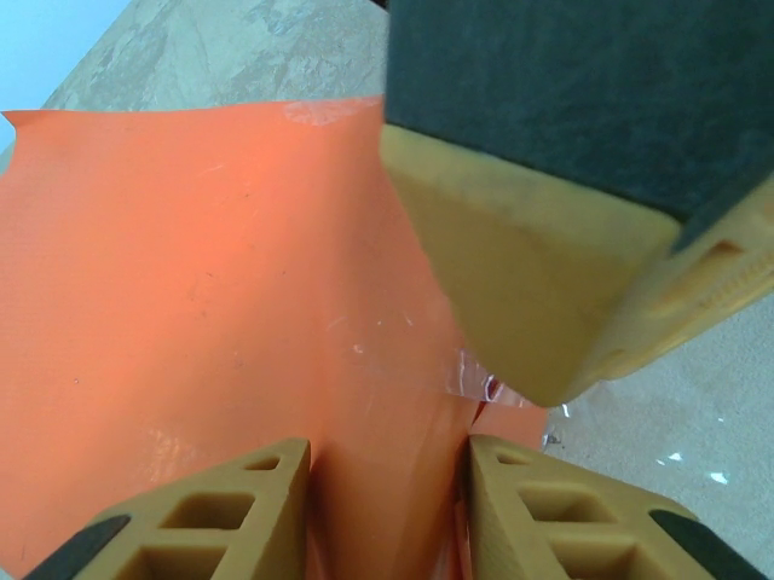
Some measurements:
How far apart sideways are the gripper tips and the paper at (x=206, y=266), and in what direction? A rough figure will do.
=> Roughly 5cm left.
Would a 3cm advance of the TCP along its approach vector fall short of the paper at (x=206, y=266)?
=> yep
